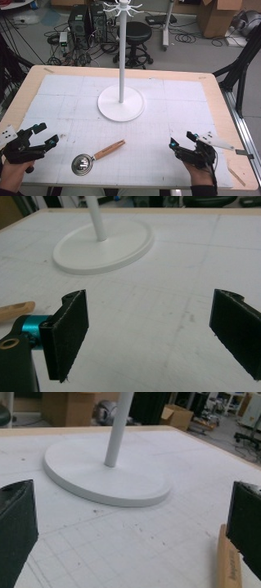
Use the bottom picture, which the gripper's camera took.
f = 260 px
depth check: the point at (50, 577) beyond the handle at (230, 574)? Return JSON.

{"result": false}

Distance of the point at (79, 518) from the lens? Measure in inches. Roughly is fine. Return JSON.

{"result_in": 12}

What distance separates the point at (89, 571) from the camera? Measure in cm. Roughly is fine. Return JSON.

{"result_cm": 23}

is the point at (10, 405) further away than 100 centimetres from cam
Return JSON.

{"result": true}

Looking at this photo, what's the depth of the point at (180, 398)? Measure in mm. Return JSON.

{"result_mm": 3682}

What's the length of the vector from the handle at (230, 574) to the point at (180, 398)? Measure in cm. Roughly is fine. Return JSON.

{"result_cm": 375}

